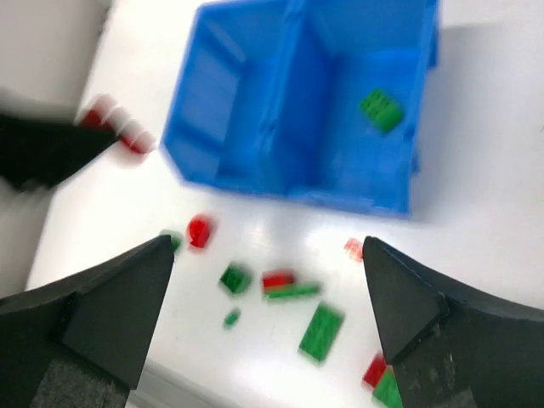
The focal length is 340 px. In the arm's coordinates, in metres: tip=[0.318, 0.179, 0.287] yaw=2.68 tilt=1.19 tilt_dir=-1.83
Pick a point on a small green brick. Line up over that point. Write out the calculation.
Small green brick: pixel (235, 280)
Spot straight below the gripper: (382, 274)
Offset right in the picture ≈ -0.190 m
Offset up in the picture ≈ -0.005 m
Picture right, in the arm's axes = (cos(yaw), sin(yaw)) = (cos(2.68), sin(2.68)) = (-0.895, 0.445)
Picture up, in the arm's axes = (-sin(yaw), cos(yaw)) = (-0.445, -0.895)
Move = offset right × picture right + offset up × picture up = -0.190 × (-0.895, 0.445) + (-0.005) × (-0.445, -0.895) = (0.172, -0.080) m
Target = tip + move = (0.318, 0.179) + (0.172, -0.080) = (0.490, 0.099) m
Length of the move = √(0.172² + (-0.080)²) = 0.190 m
Lined up before the move (within 0.02 m)? 0.190 ≥ 0.02, so no
